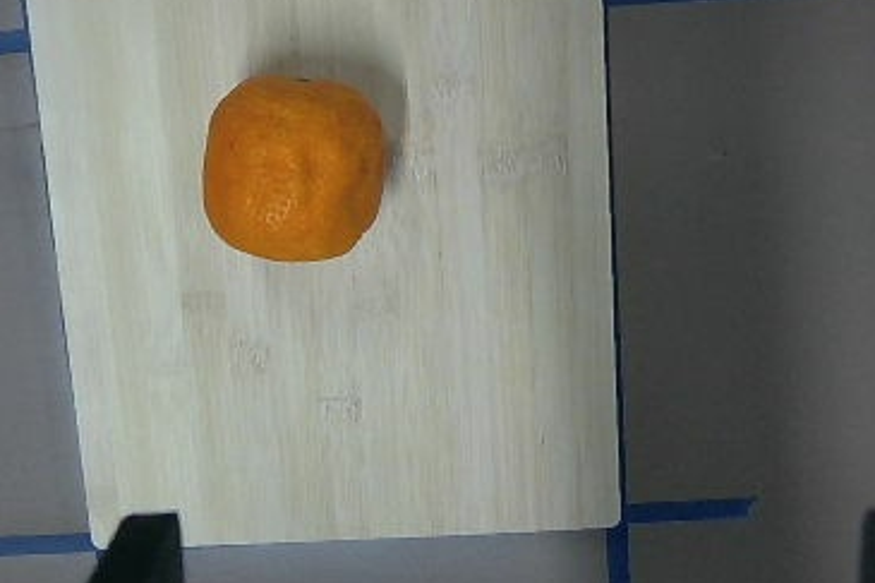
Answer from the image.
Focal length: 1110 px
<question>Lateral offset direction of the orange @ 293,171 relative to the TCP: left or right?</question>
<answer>left</answer>
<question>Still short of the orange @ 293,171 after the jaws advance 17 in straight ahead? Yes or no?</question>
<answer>no</answer>
